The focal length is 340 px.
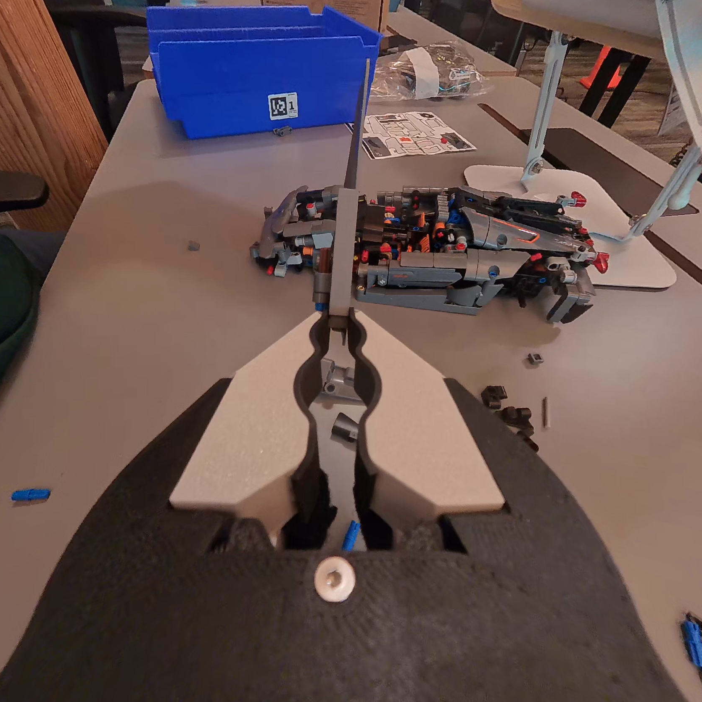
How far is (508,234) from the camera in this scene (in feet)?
0.85

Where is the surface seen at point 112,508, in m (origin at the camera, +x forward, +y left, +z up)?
(0.061, 0.044, -0.029)

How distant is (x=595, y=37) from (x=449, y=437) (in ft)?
1.18

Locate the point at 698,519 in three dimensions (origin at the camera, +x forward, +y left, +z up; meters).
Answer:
(0.200, -0.194, -0.094)

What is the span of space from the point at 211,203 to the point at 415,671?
0.41m

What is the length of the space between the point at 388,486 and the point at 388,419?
17 millimetres

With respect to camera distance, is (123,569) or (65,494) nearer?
(123,569)

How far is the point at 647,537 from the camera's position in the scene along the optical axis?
192mm

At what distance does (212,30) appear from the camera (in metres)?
0.51

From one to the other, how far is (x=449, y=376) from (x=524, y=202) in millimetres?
155

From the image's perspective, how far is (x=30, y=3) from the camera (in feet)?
1.61

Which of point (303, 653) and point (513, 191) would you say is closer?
point (303, 653)

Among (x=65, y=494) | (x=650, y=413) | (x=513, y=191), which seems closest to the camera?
(x=65, y=494)

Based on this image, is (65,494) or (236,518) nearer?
(236,518)

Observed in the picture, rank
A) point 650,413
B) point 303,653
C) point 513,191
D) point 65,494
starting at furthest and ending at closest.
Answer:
point 513,191
point 650,413
point 65,494
point 303,653

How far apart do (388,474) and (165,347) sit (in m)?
0.23

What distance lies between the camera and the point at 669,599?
0.17m

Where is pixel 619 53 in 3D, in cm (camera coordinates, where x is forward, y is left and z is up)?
(189.3, -146.6, 163.6)

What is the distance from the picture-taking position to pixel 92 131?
64.1 centimetres

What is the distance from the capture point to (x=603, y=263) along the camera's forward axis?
25.4 cm

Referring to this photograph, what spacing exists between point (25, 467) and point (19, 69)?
640 mm

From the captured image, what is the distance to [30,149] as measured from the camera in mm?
549

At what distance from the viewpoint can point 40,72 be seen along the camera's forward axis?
0.50m
